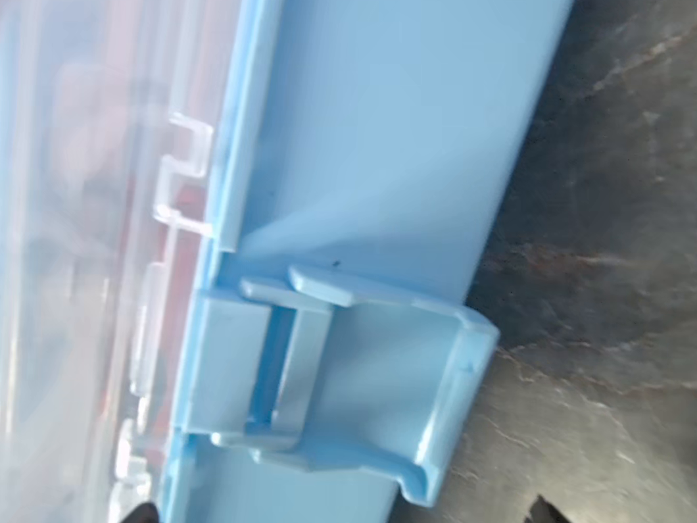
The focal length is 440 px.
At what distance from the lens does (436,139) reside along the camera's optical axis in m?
0.10

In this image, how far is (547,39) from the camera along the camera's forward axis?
103 millimetres

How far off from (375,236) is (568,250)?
7.1 centimetres

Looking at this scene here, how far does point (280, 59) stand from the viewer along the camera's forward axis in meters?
0.09

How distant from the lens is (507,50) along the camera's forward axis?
100 mm

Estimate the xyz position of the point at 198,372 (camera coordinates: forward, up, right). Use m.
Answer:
(0.087, -0.021, -0.030)

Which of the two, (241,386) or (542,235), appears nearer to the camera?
(241,386)

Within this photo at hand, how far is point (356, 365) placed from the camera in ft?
0.33

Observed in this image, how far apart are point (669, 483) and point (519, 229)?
0.08 metres

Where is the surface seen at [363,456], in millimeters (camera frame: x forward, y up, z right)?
(102, -43, 4)

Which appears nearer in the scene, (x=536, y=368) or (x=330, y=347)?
(x=330, y=347)

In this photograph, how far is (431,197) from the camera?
10.0cm

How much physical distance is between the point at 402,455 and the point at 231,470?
0.04 m

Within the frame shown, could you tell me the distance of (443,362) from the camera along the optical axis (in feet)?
0.34

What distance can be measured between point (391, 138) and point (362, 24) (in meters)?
0.02

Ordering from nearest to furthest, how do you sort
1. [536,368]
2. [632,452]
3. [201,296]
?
1. [201,296]
2. [632,452]
3. [536,368]

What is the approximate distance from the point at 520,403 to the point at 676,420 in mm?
43

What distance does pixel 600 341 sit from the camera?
0.12 m

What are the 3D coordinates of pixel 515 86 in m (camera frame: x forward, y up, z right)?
(0.102, 0.036, 0.037)

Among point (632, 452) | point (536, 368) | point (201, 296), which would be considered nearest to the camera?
point (201, 296)

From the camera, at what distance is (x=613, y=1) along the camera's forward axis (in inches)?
5.17

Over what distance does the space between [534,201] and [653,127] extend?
0.04 metres
